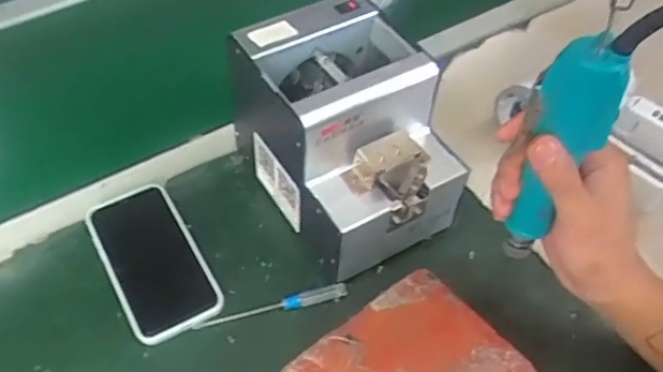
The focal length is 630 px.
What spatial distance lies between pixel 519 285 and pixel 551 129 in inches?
7.39

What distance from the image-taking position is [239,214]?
22.72 inches

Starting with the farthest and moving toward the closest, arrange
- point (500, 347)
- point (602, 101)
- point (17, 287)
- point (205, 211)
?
point (205, 211), point (17, 287), point (500, 347), point (602, 101)

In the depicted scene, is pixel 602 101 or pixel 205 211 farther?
pixel 205 211

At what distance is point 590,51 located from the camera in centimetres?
36.4

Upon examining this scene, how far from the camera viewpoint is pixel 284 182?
536 mm

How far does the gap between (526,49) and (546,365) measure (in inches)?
15.76

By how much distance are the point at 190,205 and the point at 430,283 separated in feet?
0.744

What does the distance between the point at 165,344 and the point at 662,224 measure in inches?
17.88

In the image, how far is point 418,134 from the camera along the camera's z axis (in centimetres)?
53.4

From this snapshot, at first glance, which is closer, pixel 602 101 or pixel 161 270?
pixel 602 101

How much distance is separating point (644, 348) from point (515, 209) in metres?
0.137

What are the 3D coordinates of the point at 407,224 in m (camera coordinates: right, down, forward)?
(0.062, 0.032, 0.519)

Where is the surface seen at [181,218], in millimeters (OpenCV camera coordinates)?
(-134, 29, 559)

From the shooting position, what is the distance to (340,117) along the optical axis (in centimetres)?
46.9

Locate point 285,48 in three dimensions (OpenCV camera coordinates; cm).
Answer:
(-3.7, -11.0, 50.9)

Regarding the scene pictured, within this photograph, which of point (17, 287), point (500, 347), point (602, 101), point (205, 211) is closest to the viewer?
point (602, 101)

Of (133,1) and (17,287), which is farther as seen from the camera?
(133,1)

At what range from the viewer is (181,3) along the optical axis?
2.955 ft

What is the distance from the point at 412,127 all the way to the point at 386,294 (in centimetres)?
14.2

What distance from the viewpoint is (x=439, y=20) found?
1.712m

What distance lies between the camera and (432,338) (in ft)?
1.533

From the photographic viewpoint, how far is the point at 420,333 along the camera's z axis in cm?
46.9
